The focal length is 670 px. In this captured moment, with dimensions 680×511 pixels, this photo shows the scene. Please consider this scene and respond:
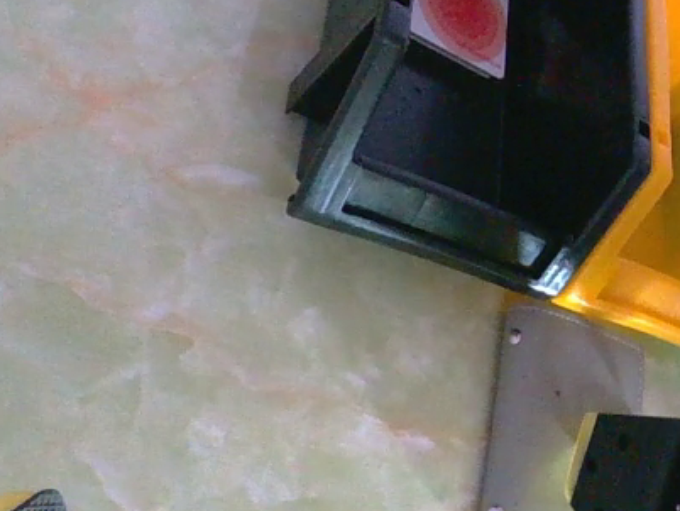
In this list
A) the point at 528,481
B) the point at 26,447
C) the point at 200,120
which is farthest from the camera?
the point at 528,481

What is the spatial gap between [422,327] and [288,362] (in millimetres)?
62

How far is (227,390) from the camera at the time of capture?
0.742 feet

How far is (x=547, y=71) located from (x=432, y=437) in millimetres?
173

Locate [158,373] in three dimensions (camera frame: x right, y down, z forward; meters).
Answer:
(-0.058, 0.038, 0.217)

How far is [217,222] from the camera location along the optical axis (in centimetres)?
24.1

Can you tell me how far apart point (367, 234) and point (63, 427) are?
0.114 metres

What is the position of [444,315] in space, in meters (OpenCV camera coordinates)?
(0.044, 0.025, 0.279)

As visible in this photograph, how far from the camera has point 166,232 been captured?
23.1cm

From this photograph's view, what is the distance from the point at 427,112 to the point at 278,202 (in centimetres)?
8.6

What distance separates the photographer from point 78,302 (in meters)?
0.211

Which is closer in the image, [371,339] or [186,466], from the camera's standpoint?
[186,466]

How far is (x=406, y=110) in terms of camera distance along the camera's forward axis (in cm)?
29.0

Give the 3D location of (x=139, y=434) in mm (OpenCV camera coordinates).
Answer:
(-62, 56, 209)

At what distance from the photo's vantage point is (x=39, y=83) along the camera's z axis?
224mm

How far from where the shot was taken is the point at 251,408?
22.8 centimetres

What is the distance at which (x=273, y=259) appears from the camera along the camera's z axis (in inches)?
9.74

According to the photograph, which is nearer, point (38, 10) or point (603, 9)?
point (38, 10)

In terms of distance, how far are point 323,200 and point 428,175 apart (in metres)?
0.081

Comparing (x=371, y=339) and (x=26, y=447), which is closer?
(x=26, y=447)

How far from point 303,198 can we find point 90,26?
0.097m

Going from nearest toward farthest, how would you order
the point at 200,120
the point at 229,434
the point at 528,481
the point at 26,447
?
the point at 26,447, the point at 229,434, the point at 200,120, the point at 528,481

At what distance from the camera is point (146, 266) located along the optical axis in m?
0.224
